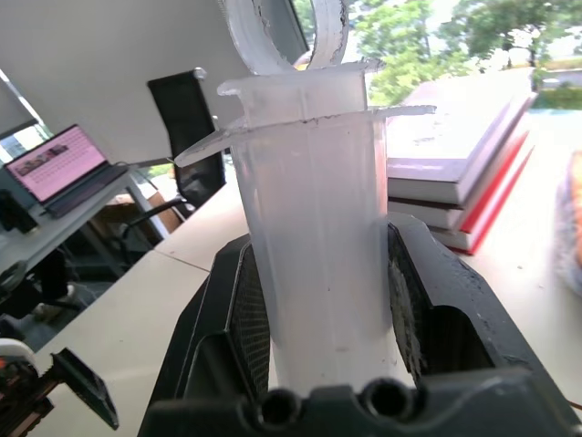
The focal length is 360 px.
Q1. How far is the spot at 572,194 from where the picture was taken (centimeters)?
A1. That's 34.5 cm.

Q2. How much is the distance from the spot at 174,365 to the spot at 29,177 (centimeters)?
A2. Just about 143.9 cm.

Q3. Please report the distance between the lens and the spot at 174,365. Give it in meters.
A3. Its depth is about 0.058 m.

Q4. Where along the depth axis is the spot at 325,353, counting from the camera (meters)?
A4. Maybe 0.090 m.

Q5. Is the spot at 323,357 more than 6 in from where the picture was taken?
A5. no

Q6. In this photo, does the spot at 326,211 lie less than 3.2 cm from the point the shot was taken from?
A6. no

